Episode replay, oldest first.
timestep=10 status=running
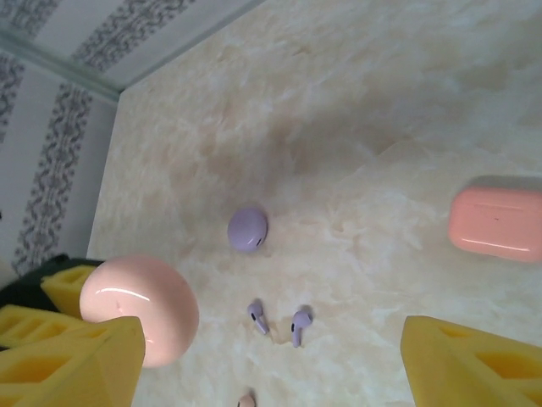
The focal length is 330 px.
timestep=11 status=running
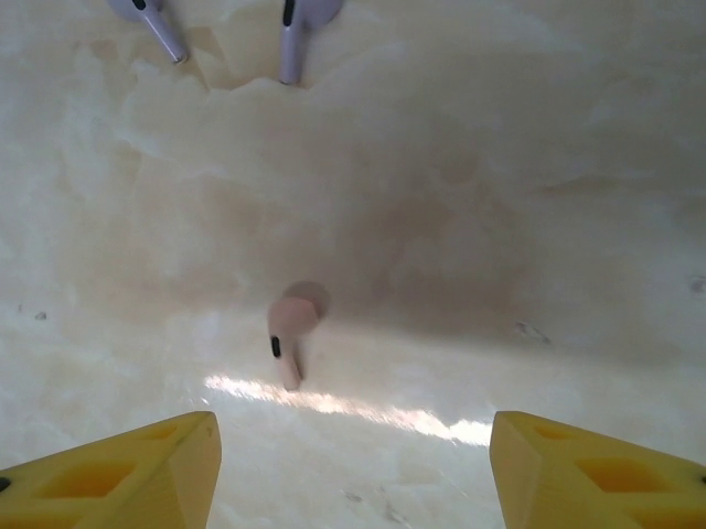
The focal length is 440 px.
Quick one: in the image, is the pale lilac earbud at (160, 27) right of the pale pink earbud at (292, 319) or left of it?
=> Left.
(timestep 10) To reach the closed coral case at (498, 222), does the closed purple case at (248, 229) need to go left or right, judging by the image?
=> Right.
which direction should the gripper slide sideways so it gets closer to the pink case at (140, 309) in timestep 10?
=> Left.
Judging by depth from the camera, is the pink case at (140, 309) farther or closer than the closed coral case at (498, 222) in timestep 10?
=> Closer.
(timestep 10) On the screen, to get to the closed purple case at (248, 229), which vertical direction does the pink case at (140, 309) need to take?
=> Up.
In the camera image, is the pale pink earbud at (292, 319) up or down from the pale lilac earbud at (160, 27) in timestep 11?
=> Down.
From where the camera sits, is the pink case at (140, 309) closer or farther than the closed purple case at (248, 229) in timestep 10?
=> Closer.
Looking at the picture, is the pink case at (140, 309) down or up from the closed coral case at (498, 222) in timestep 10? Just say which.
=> Down.
